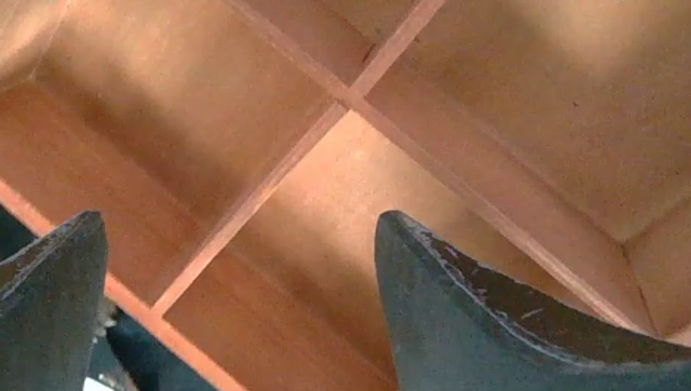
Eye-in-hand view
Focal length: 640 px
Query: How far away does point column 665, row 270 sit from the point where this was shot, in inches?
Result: 6.5
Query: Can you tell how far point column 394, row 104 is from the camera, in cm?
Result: 15.0
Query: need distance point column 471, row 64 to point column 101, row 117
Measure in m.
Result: 0.117
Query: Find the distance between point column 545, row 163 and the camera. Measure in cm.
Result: 18.2
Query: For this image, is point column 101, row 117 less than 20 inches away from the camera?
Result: yes
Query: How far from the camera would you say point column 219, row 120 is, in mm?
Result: 195
